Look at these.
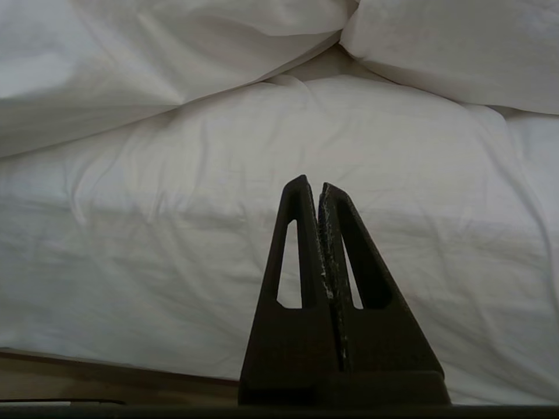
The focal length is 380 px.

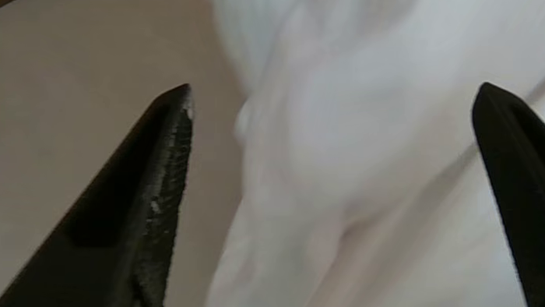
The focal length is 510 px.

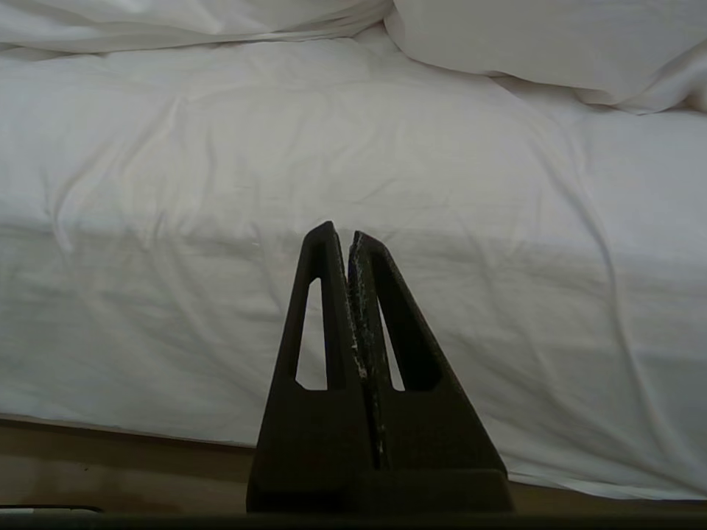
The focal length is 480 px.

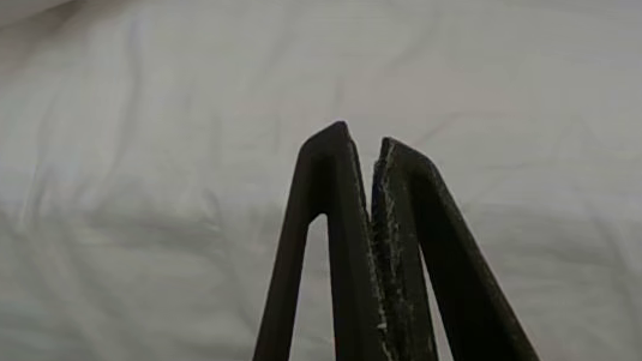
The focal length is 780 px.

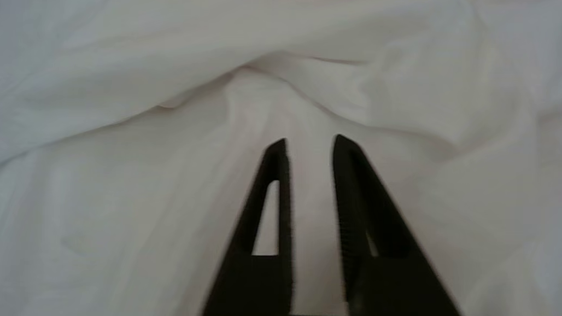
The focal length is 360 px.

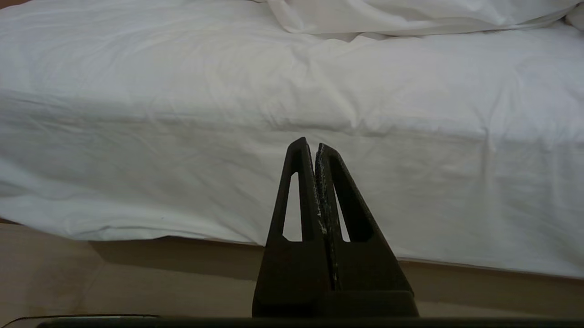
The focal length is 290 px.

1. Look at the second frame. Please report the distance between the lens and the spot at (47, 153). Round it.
about 97 centimetres
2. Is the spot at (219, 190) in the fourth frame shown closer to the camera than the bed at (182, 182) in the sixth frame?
yes
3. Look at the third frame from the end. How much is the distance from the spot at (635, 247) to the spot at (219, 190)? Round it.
about 15 centimetres
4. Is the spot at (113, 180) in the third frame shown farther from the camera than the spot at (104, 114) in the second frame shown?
no
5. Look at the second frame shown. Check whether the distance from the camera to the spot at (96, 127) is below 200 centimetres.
yes
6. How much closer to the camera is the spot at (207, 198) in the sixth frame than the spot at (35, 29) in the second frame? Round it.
66 centimetres
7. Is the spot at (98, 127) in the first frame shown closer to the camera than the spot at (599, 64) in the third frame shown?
yes
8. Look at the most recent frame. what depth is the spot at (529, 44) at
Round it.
about 44 centimetres
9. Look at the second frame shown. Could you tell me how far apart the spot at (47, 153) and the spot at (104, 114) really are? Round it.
about 13 centimetres
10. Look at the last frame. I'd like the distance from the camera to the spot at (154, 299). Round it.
about 73 centimetres
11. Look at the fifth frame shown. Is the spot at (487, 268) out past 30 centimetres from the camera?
no
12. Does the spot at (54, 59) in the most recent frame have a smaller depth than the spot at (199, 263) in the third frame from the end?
no
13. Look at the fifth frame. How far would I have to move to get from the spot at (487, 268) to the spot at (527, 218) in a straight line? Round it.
about 3 centimetres
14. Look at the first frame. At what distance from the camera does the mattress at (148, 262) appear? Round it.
about 32 centimetres
